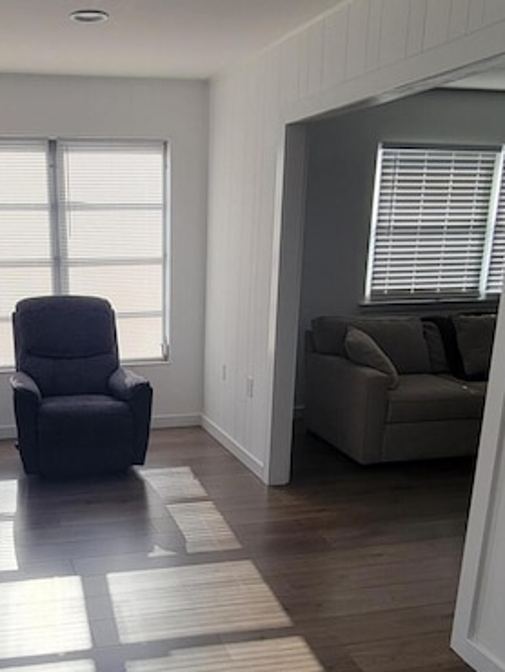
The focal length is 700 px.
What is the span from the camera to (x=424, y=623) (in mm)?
2781

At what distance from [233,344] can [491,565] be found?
107 inches

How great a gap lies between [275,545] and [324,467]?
4.31 feet

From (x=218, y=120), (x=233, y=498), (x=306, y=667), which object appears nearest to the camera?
(x=306, y=667)

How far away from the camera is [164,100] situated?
5219mm

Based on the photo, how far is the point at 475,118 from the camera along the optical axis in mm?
6098

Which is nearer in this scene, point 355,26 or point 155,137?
point 355,26

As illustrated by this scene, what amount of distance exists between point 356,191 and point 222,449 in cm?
227

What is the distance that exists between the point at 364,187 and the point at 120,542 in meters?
3.58

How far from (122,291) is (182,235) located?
60 centimetres

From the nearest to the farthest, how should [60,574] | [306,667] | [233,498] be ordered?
[306,667]
[60,574]
[233,498]

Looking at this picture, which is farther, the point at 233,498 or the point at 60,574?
the point at 233,498

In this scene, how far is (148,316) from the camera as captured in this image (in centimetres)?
543

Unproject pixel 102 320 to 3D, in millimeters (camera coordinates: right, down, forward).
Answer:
(-1034, -87, 4794)

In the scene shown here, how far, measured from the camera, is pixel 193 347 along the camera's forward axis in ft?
18.1

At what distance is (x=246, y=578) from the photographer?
10.0ft

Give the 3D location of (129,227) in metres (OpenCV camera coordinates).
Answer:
(-0.92, -0.76, 5.31)

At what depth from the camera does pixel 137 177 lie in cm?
529

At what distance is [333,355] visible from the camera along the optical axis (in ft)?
16.9

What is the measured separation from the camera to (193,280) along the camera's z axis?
5.43 m

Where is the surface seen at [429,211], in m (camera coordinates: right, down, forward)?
(1.34, -0.91, 6.09)

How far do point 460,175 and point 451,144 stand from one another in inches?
9.9
